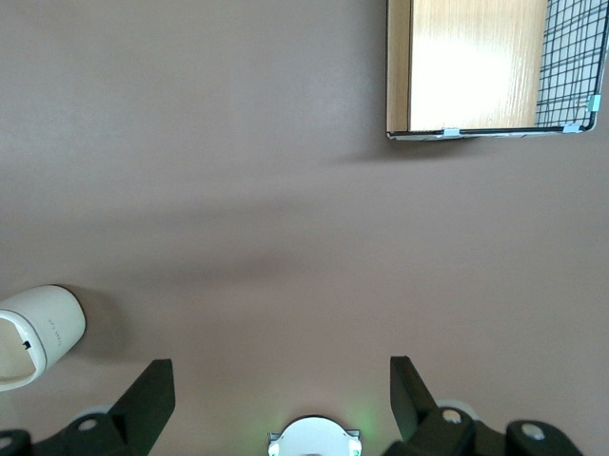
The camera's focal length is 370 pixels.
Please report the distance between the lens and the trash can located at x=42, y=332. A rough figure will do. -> 57 cm
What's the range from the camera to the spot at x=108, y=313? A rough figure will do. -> 68 cm
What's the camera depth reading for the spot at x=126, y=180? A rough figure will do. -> 63 cm
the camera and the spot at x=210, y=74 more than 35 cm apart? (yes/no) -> yes
